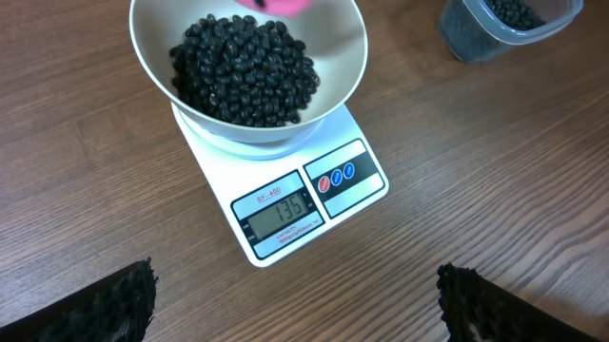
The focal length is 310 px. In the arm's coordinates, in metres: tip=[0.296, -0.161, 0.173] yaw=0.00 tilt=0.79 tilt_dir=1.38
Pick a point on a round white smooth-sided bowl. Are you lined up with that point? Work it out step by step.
Round white smooth-sided bowl: pixel (328, 27)
Spot straight below the gripper: (264, 275)
Error right in the image ≈ 0.041 m
Error up in the image ≈ 0.211 m
Image right, in the arm's axes = (cos(yaw), sin(yaw)) = (cos(0.00), sin(0.00)) = (1.000, 0.000)
Image up, in the arm's axes = (-sin(yaw), cos(yaw)) = (0.000, 1.000)
Move = error right · image right + error up · image up = 0.041 · (1.000, 0.000) + 0.211 · (0.000, 1.000) = (0.041, 0.211) m
Target = tip + move = (0.296, -0.161) + (0.041, 0.211) = (0.337, 0.050) m
Length of the move = √(0.041² + 0.211²) = 0.215 m
Lined up (within 0.02 m)? 0.215 ≥ 0.02, so no
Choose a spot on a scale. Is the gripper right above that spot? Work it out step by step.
Scale: pixel (292, 184)
Spot straight below the gripper: (264, 275)
Error right in the image ≈ 0.020 m
Error up in the image ≈ 0.077 m
Image right, in the arm's axes = (cos(yaw), sin(yaw)) = (cos(0.00), sin(0.00)) = (1.000, 0.000)
Image up, in the arm's axes = (-sin(yaw), cos(yaw)) = (0.000, 1.000)
Move = error right · image right + error up · image up = 0.020 · (1.000, 0.000) + 0.077 · (0.000, 1.000) = (0.020, 0.077) m
Target = tip + move = (0.296, -0.161) + (0.020, 0.077) = (0.316, -0.084) m
Length of the move = √(0.020² + 0.077²) = 0.080 m
Lined up (within 0.02 m)? 0.080 ≥ 0.02, so no
